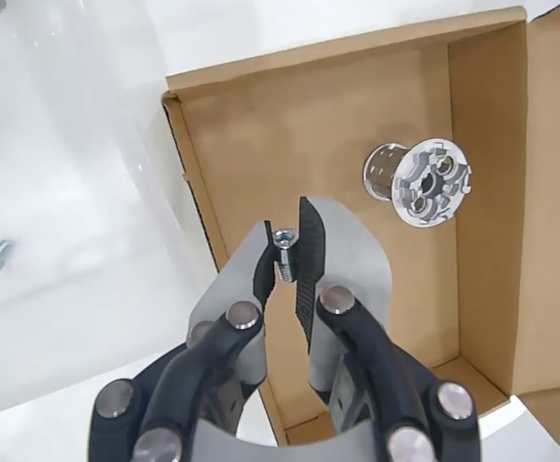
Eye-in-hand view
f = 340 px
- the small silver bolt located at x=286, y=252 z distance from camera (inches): 4.6
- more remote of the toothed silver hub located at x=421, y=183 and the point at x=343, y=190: point at x=343, y=190
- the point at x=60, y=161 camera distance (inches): 8.6
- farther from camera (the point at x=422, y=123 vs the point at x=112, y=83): point at x=422, y=123
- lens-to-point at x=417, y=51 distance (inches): 9.1
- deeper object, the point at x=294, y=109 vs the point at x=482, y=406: point at x=482, y=406
